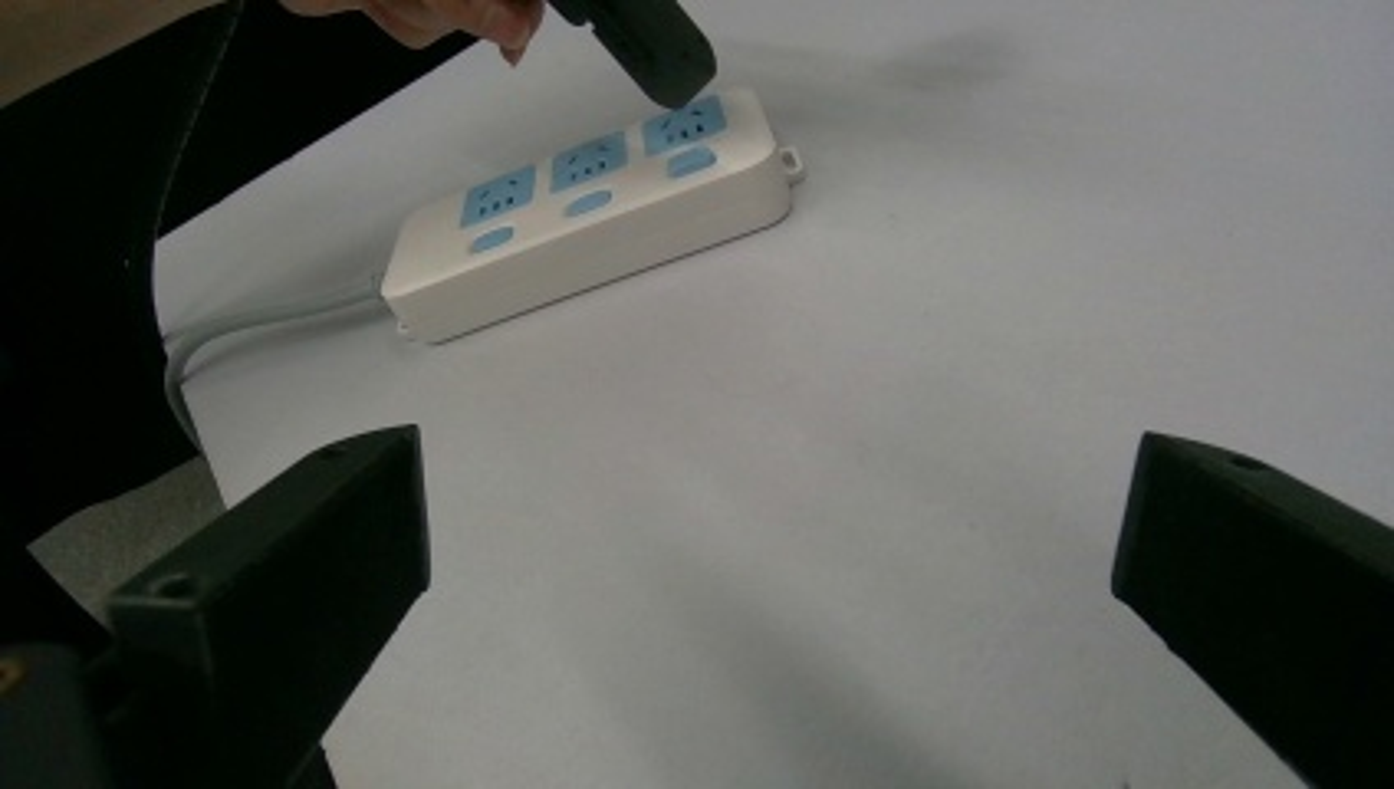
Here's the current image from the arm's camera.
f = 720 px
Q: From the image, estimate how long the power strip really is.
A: Somewhere around 16.2 centimeters.
